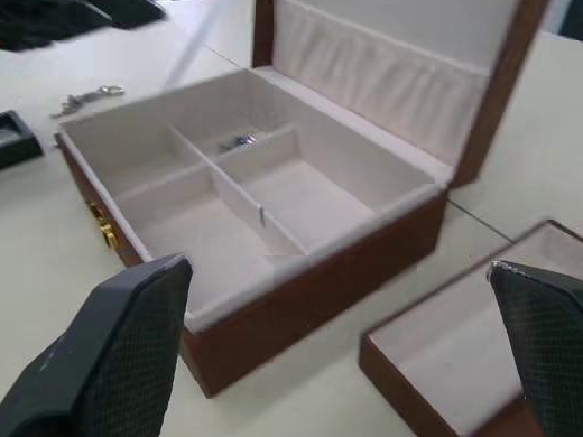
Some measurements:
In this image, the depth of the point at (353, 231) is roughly 22.5 centimetres.
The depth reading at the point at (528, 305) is 8.4 centimetres.
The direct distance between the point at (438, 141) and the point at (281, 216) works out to 11.7 centimetres.
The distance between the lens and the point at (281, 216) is 31.2 centimetres.
